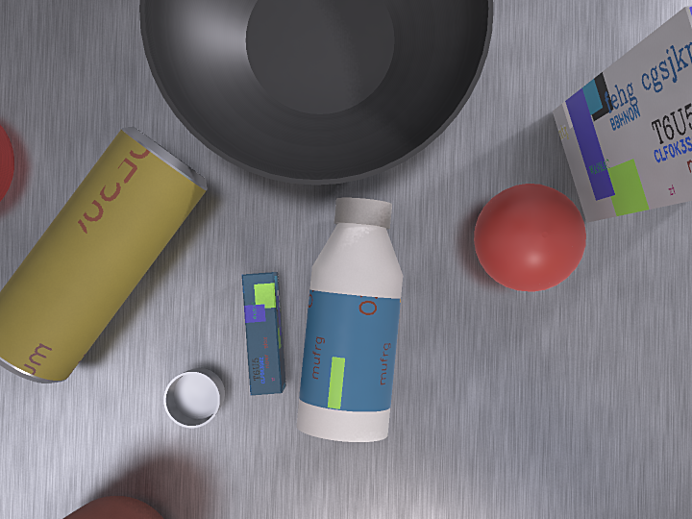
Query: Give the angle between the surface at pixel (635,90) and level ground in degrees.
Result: 90 degrees.
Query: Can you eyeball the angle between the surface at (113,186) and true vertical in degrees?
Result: 81 degrees.
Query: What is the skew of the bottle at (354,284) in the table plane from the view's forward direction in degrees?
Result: 6 degrees.
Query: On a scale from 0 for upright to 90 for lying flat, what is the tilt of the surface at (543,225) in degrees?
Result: 81 degrees.
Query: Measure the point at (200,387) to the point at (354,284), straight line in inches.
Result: 4.4 inches.
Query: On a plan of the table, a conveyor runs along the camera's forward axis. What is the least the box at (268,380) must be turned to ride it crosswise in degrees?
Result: 86 degrees.
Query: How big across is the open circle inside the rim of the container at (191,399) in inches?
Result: 1.1 inches.
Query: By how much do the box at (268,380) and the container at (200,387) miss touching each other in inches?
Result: 0.7 inches.
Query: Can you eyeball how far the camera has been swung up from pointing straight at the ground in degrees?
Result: 1 degree.
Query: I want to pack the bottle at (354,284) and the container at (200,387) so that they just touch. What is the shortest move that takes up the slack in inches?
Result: 1.7 inches.
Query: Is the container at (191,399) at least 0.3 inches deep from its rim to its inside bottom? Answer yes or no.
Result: Yes.
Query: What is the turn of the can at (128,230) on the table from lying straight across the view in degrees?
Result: 54 degrees.
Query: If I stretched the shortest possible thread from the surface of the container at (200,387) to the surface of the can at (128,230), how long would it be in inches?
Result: 1.8 inches.
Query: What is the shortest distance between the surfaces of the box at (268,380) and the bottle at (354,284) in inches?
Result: 0.4 inches.
